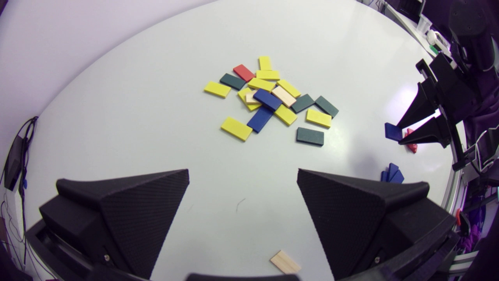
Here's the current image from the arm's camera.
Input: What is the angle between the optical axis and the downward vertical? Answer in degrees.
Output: 24
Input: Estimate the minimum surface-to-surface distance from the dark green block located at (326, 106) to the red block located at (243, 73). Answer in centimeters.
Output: 11.3
